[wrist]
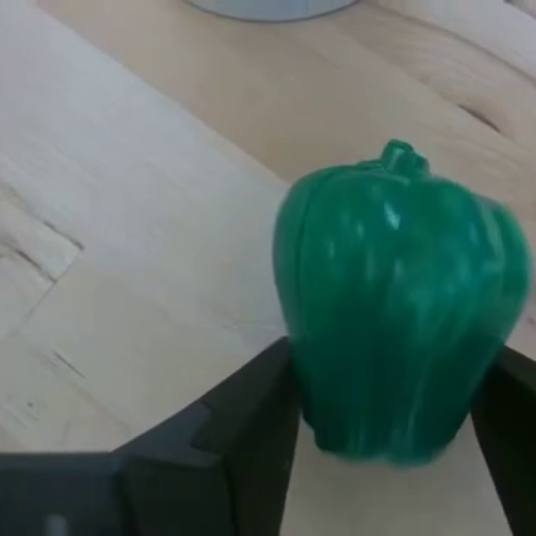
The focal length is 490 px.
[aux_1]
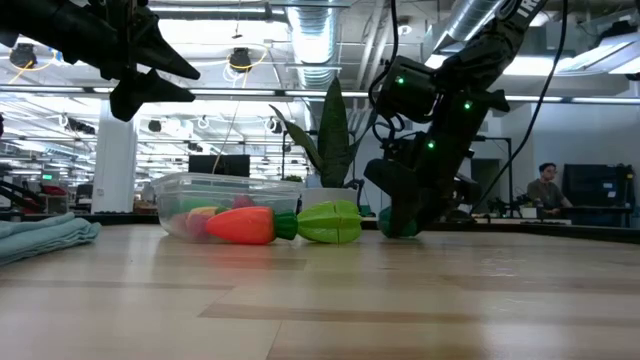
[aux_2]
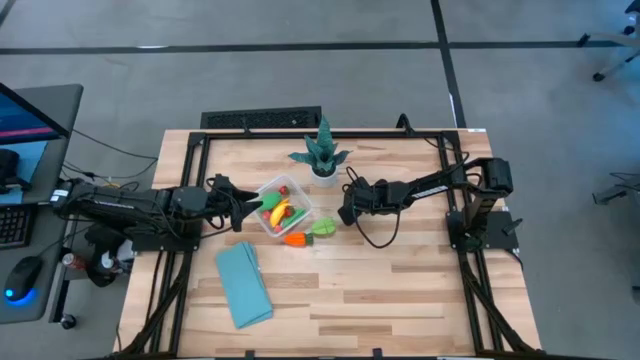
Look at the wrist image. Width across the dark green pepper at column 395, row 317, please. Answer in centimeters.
~4.2 centimetres
